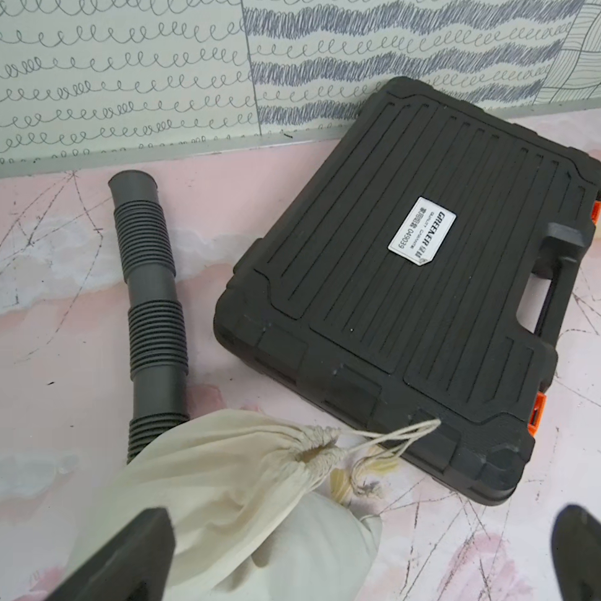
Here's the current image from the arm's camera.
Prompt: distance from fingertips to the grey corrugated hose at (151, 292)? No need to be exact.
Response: 34 centimetres

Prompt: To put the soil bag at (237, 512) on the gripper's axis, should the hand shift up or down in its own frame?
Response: down

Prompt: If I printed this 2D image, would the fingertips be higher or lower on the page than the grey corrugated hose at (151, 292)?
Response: lower

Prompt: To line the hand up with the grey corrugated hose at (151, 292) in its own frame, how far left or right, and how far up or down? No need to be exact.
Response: 19 centimetres left / 8 centimetres down

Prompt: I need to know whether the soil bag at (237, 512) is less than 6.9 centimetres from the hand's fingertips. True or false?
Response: false

